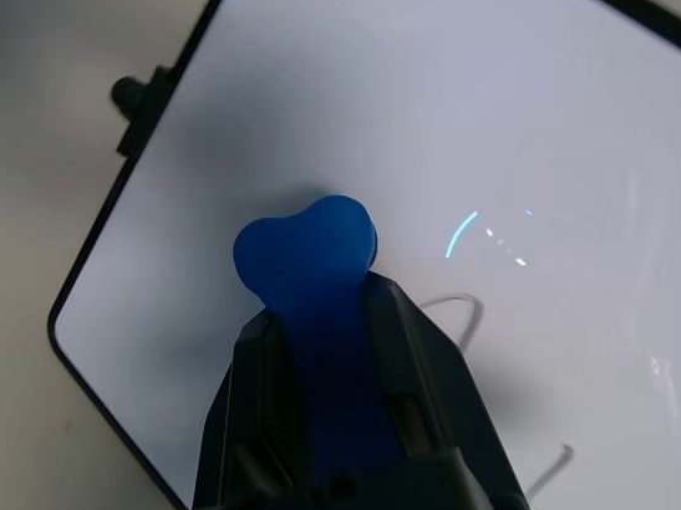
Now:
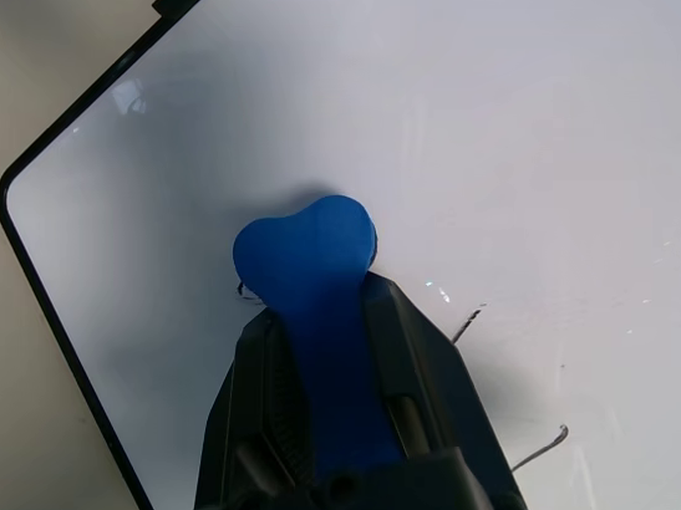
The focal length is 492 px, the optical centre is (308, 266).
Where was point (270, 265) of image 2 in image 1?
moved
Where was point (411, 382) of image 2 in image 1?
on the gripper
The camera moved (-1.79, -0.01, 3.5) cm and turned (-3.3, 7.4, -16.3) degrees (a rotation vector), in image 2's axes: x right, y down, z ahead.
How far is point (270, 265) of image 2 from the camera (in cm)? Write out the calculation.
Same point in image 1: it moved, so can't triangulate
Depth by eye: about 12.6 cm
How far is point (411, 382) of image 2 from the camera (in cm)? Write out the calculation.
Same point in image 1: it moves with the camera, so can't triangulate
Depth by eye: about 8.6 cm
